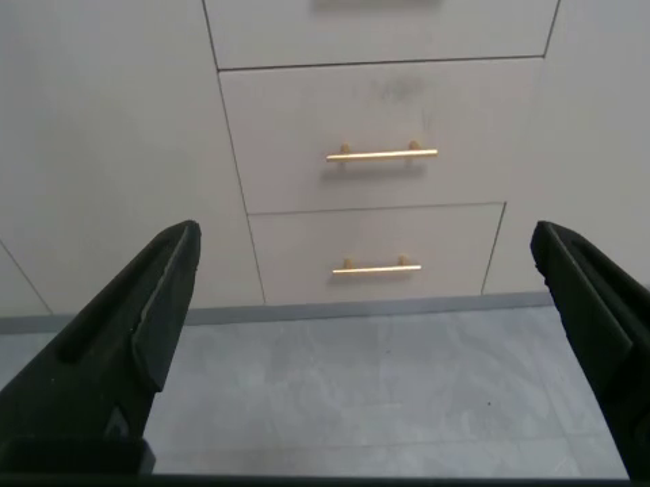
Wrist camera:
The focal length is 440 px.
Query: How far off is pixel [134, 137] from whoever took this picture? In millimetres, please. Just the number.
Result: 597
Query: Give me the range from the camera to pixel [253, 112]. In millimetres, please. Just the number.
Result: 580
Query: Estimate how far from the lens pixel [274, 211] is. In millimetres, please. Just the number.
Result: 694
